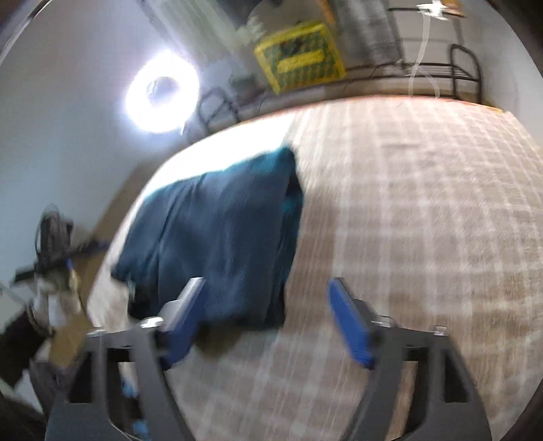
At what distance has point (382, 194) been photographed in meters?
0.25

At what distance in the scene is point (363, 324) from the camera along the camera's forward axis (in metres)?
0.07

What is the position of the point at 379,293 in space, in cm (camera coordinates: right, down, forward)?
(11.7, 6.9, 18.5)

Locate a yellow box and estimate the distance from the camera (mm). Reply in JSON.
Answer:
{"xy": [300, 66], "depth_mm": 714}

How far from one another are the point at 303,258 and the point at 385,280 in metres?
0.10

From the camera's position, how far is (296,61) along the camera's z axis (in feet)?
2.29

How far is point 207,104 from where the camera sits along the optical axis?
1.09m

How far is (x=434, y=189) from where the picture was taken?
0.21m

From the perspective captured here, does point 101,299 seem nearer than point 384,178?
No

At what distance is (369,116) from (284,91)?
647mm

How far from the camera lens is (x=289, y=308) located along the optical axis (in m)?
0.22

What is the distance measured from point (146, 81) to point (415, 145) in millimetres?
853

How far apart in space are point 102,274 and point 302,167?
625mm

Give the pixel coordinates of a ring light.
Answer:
[161,97]

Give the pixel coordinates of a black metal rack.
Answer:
[465,68]

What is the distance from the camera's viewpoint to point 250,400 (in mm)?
168

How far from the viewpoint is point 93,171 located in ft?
5.91

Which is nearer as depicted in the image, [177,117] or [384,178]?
[384,178]

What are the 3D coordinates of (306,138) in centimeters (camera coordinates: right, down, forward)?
(8.1, -18.3, 39.6)
